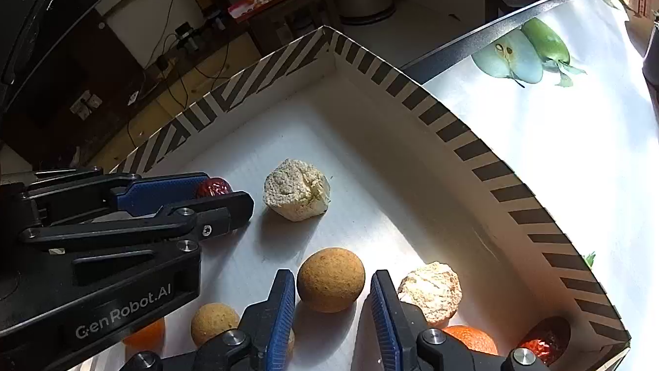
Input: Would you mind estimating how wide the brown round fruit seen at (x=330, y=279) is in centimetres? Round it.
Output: 3
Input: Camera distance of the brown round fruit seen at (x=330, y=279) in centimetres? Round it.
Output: 11
